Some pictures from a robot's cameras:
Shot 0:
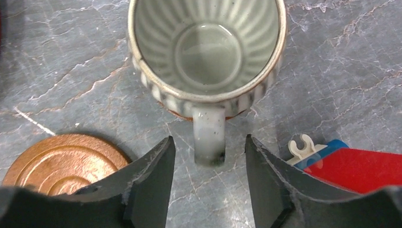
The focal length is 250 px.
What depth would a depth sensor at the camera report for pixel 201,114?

135 millimetres

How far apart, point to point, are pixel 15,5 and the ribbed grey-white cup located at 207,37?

170 millimetres

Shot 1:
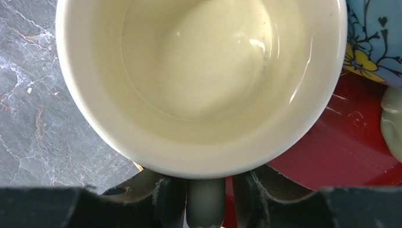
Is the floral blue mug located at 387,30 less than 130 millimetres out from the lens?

Yes

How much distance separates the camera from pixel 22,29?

155 millimetres

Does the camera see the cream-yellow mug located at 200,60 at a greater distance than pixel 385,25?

Yes

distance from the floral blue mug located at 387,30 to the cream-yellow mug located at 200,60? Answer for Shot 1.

79 millimetres

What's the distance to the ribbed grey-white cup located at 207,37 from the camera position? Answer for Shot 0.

205 millimetres

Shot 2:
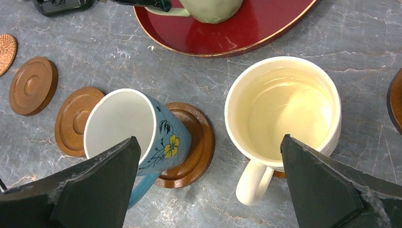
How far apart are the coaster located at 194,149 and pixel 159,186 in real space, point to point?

70 millimetres

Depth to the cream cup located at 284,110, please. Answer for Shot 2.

271 millimetres

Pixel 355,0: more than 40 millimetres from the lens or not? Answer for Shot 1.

Yes

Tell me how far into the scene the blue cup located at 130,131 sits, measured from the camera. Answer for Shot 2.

282 millimetres

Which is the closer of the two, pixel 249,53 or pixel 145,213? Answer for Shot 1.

Pixel 145,213

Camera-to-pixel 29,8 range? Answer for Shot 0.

225 millimetres

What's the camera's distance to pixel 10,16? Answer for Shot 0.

225 millimetres

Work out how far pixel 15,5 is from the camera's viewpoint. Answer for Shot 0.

225 millimetres

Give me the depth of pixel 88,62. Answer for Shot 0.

220 millimetres

